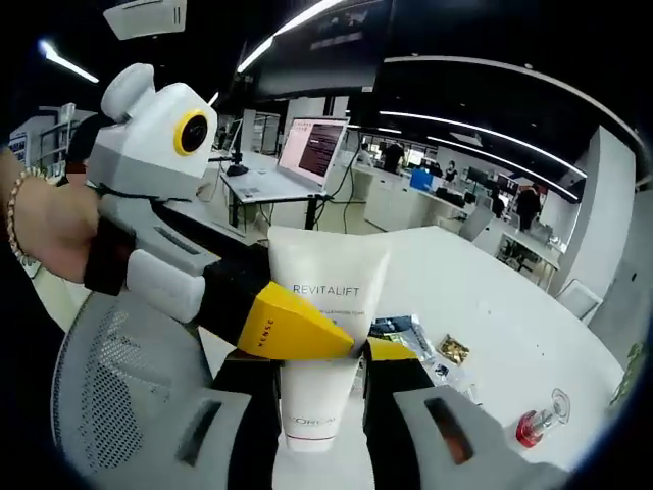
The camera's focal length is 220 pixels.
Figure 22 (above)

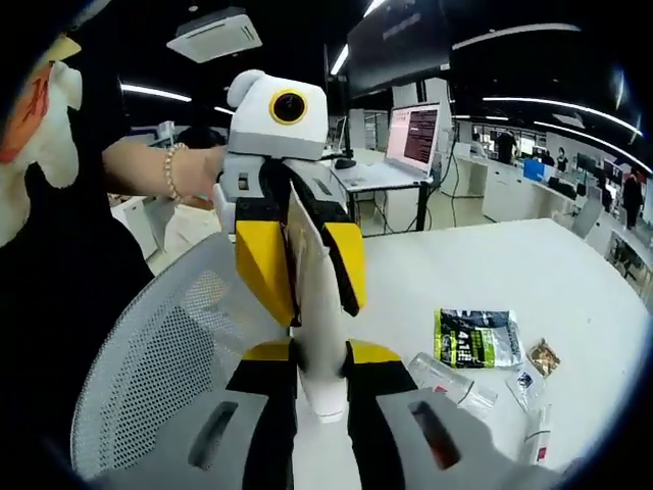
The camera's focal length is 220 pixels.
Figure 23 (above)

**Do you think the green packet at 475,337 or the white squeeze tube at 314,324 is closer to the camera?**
Pretty sure it's the white squeeze tube.

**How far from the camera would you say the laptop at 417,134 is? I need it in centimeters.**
Depth: 57.5 cm.

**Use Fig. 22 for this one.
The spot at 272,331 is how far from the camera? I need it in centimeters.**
Maybe 7.6 cm.

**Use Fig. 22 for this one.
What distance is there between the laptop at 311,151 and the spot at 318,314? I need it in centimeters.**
Roughly 68.6 cm.

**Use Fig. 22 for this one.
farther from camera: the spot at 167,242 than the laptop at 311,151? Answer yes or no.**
No

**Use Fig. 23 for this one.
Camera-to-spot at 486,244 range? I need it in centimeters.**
46.9 cm, roughly.

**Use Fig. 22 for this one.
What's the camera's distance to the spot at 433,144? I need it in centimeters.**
That's 485.7 cm.

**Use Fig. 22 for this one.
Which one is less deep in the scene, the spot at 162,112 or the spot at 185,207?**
The spot at 162,112 is the nearer one.

